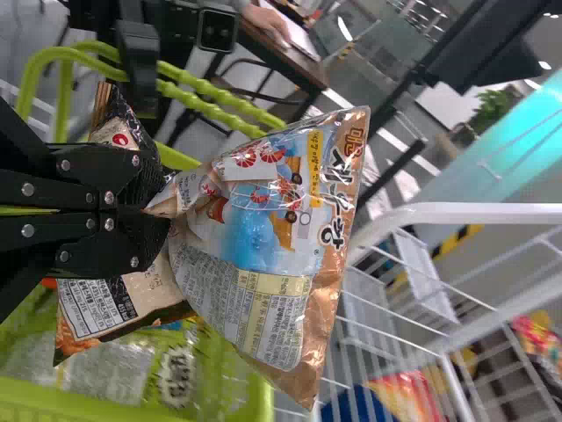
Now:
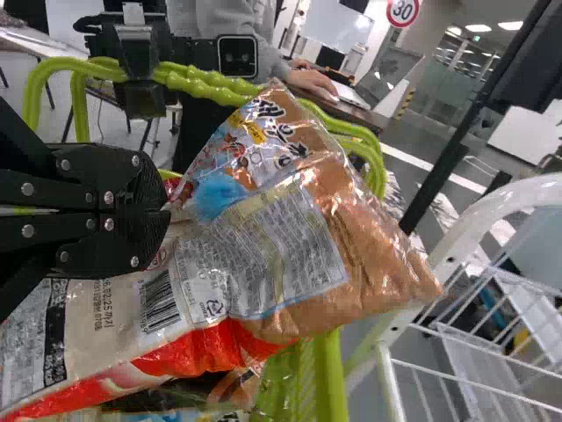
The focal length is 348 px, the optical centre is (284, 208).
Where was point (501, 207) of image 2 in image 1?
[401, 221]
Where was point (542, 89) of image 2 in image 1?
[467, 74]
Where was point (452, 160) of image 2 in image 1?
[381, 120]
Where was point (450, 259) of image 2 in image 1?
[361, 249]
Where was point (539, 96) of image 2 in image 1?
[464, 80]
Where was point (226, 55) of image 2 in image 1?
[208, 28]
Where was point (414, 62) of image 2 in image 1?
[369, 24]
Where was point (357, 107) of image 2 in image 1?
[307, 57]
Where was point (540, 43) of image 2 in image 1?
[477, 30]
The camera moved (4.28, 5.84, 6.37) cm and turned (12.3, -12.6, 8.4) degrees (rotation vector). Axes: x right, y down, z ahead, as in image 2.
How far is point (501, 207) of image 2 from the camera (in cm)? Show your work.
Same point in image 1: (401, 221)
Lens distortion: small
Without the rotation = (401, 221) rotated by (-12.3, 12.6, -8.4) degrees = (506, 277)
Shift in y = 277 − 207 = 70 px
Pixels from centre = 277 − 208 = 69 px
Depth = (focal length × move down − pixels from centre × move ahead) / shift = (348 × 5.84 − 69 × 6.37) / 70 = (2032.32 − 439.53) / 70 = 1592.79 / 70 = 22.8 cm
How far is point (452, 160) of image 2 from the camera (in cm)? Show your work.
Same point in image 1: (381, 120)
Lens distortion: small
Without the rotation = (381, 120) rotated by (-12.3, 12.6, -8.4) degrees = (455, 173)
Shift in y = 173 − 160 = 13 px
Pixels from centre = 173 − 208 = -35 px
Depth = (focal length × move down − pixels from centre × move ahead) / shift = (348 × 5.84 − (-35) × 6.37) / 13 = (2032.32 − (-222.95)) / 13 = 2255.27 / 13 = 173.5 cm
